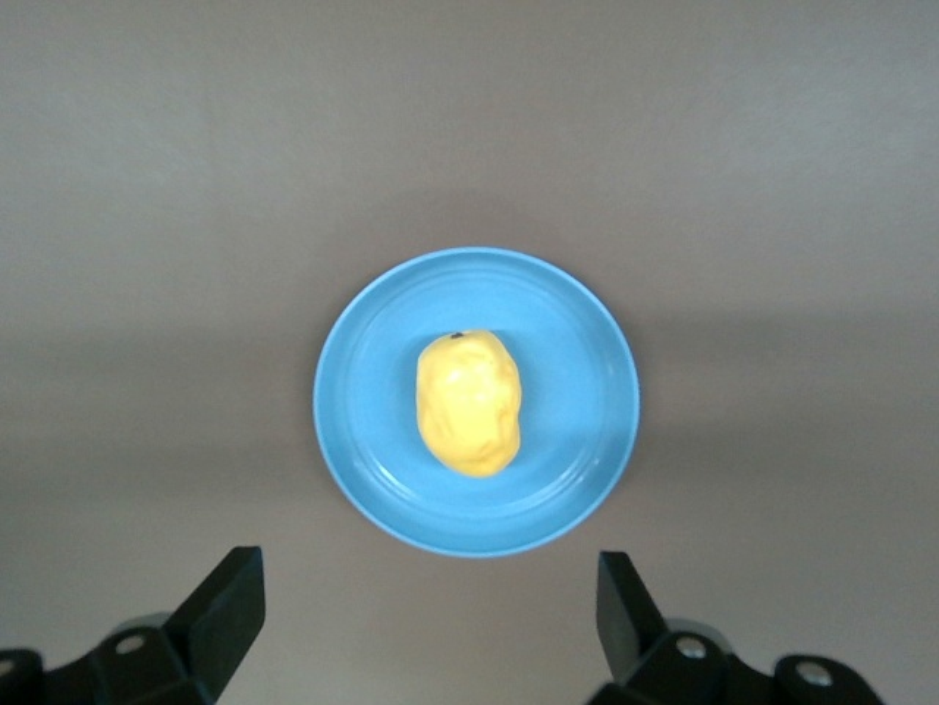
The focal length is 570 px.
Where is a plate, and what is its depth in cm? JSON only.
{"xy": [578, 417], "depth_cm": 36.6}
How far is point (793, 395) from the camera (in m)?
0.37
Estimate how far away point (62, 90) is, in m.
0.33
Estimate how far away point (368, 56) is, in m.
0.32
